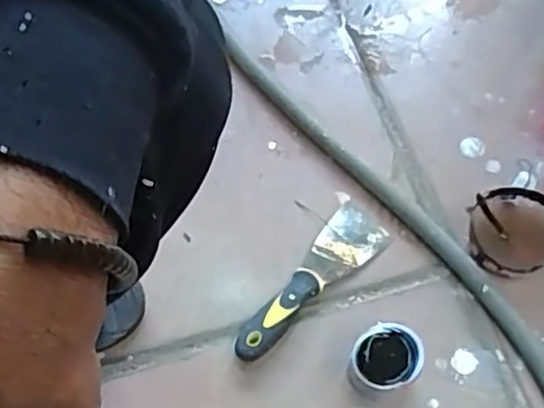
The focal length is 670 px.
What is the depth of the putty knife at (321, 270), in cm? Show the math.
Edges: (372, 218), (235, 355)
Actual size parallel to the image plane ≈ 18.7 cm
Apparent size = √((372 − 235)² + (355 − 218)²) = 194 px
Depth = focal length × actual size ÷ apparent size = 670 × 18.7 ÷ 194 = 64.6 cm
